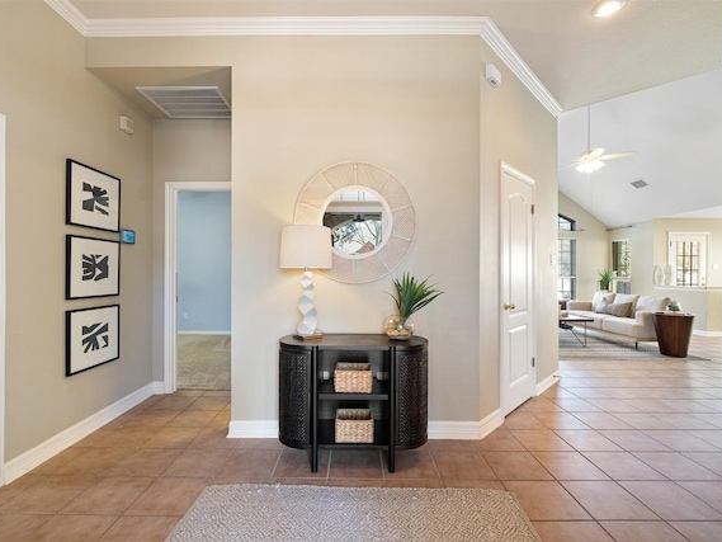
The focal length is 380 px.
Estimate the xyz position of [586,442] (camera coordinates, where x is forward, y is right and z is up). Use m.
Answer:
(2.75, 1.58, -1.21)

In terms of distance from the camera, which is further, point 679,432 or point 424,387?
point 679,432

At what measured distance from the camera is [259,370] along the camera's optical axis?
8.92 feet

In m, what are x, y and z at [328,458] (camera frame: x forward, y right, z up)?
(2.44, -0.22, -1.20)

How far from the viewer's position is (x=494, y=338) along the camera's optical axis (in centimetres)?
297

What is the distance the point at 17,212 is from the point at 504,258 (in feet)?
10.8

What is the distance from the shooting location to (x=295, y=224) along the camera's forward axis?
2.70 metres

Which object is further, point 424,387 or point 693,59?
point 693,59

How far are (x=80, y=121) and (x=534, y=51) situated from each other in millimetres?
3481

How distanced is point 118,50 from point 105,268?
63.6 inches

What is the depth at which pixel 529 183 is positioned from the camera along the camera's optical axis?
3547 millimetres

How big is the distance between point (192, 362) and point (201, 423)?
7.45 feet

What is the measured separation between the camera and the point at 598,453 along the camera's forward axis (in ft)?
8.46

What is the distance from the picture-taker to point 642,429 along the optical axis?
2970 millimetres

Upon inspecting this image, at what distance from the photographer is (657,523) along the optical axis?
74.2 inches

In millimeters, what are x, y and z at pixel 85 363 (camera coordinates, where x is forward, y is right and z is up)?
(2679, -1985, -668)

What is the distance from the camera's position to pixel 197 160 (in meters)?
3.63

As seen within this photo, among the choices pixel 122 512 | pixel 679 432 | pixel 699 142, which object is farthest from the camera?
pixel 699 142

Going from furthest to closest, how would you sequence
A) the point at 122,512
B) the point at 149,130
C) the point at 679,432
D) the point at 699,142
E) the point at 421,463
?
the point at 699,142 > the point at 149,130 > the point at 679,432 > the point at 421,463 > the point at 122,512

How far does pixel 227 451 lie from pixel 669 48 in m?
4.48

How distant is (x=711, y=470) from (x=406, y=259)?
7.32ft

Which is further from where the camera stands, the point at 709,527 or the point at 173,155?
the point at 173,155

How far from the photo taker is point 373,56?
2.74m
